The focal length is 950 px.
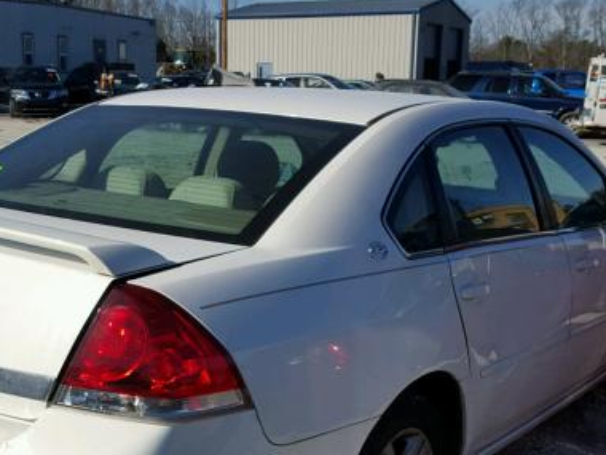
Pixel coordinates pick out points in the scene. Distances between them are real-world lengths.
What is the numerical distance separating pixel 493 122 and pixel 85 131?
5.11 feet

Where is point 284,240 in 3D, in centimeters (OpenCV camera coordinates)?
(-5, 4, 261)

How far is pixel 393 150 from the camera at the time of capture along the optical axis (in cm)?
305

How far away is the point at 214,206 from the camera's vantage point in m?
2.90

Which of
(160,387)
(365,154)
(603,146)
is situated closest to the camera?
(160,387)

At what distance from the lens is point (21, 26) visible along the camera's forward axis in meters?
40.8

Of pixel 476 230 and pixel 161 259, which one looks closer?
pixel 161 259

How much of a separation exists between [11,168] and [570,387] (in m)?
2.43

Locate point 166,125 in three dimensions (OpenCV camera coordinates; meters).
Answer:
(-0.49, -0.37, 3.44)

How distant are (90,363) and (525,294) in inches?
72.4

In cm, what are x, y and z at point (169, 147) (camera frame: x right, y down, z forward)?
(-47, -28, 338)

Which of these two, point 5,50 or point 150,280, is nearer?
point 150,280

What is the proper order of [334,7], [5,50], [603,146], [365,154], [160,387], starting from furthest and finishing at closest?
[334,7] → [5,50] → [603,146] → [365,154] → [160,387]

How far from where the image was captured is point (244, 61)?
160 feet

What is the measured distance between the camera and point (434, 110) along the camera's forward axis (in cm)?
341

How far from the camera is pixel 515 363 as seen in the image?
11.1ft

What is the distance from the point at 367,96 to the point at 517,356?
3.64 ft

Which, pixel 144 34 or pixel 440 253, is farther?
pixel 144 34

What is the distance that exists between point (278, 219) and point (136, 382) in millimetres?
740

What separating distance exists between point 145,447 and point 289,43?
1850 inches

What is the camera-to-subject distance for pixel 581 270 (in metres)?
3.91

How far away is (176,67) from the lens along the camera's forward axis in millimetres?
59278

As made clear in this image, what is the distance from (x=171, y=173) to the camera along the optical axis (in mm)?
3240
